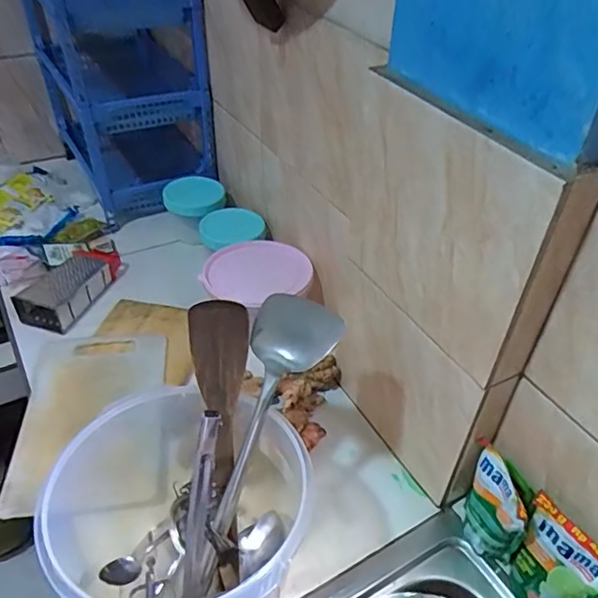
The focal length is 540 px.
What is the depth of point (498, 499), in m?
0.67
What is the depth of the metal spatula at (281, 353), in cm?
59.4
